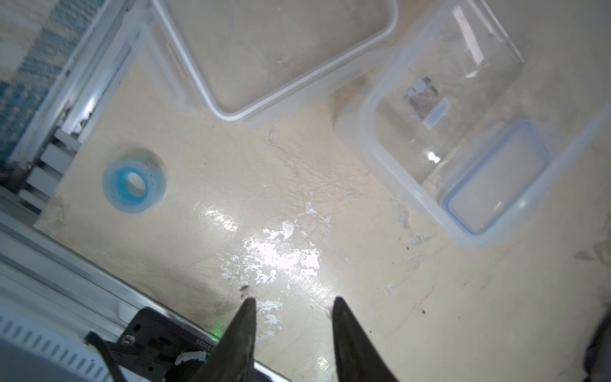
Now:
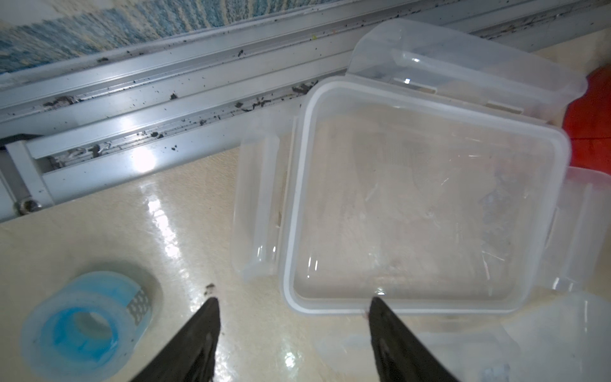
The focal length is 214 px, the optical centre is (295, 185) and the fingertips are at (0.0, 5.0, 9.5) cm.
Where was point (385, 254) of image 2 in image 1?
[269, 55]
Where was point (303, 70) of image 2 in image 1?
out of view
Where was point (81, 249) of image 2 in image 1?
[109, 155]
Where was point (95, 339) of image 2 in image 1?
[139, 192]
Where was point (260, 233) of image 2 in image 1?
[176, 88]
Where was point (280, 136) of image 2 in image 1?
[149, 23]
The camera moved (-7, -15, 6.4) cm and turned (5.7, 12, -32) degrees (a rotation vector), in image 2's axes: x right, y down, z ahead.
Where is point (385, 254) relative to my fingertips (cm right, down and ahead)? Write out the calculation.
Match in image 1: (269, 55)
Lens distortion: small
With the camera's turn undone = (269, 55) rotated by (-5.7, -12, 32) degrees = (293, 74)
Disparity in y = 74 - 254 = -180 px
Pixels from centre = 74 - 185 = -111 px
Depth = (focal length × move down - pixels from centre × move ahead) / disparity = (214 × (-15) - (-111) × 6.4) / (-180) = (-3210 - (-710.4)) / (-180) = -2499.6 / (-180) = 13.9 cm
Right of the camera ≈ 5.9 cm
Down from the camera ≈ 4.2 cm
Offset = (right, down, depth) - fingertips = (5.9, 4.2, 13.9) - (0.0, 5.0, 9.5) = (5.9, -0.8, 4.4) cm
Between the fingers? no
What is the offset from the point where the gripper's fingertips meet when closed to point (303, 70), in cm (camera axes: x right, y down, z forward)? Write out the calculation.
Match in image 1: out of view, so can't triangulate
Estimated depth ≈ 15.2 cm
Right of the camera ≈ 0.6 cm
Down from the camera ≈ -7.7 cm
Offset = (right, down, depth) - fingertips = (0.6, -7.7, 15.2) - (0.0, 5.0, 9.5) = (0.6, -12.7, 5.7) cm
Between the fingers? no
